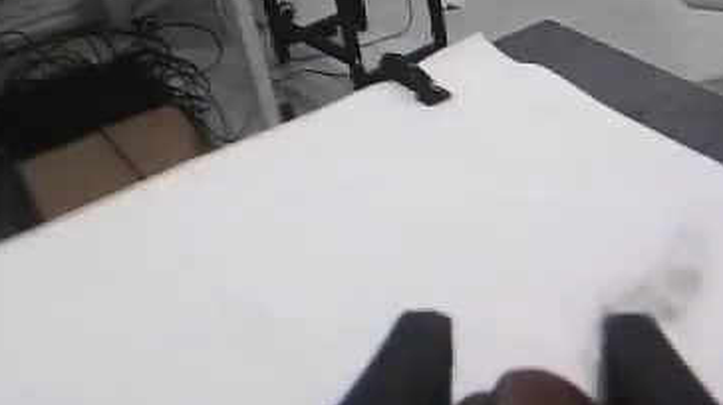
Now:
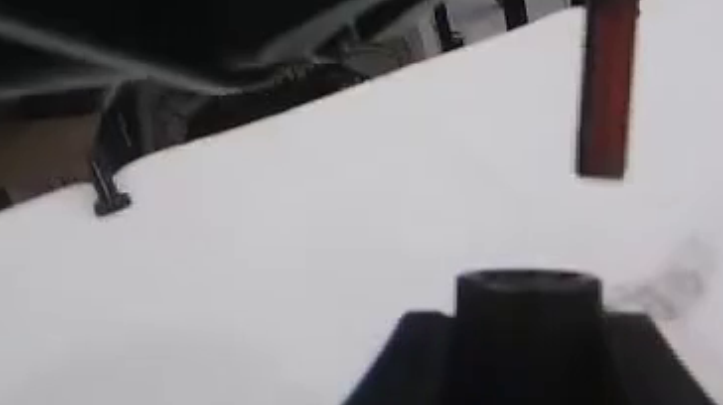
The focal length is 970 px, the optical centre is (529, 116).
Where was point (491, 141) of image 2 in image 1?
[274, 287]
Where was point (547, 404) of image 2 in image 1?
moved
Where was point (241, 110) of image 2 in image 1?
[37, 106]
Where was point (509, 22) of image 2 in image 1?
[341, 4]
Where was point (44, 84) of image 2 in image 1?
moved
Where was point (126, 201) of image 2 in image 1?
out of view
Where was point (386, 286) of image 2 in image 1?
out of view
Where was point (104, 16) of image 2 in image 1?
moved
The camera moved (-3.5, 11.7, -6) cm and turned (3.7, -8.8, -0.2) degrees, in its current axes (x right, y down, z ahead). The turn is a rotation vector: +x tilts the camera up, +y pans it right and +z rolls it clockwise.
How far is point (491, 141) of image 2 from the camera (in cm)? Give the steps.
In image 1: (274, 287)
Lens distortion: small
Corrected for the turn = (274, 287) rotated by (-3.7, 8.8, 0.2) degrees = (425, 346)
Shift in y = 346 - 141 = 205 px
Pixels from centre = 346 - 116 = 230 px
Depth = (focal length * move down - pixels from centre * move ahead) / shift = (970 * 11.7 - 230 * (-6)) / 205 = (11349 - (-1380)) / 205 = 12729 / 205 = 62.1 cm
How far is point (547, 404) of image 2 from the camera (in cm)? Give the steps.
In image 1: it moved, so can't triangulate
Depth by eye: about 10.4 cm
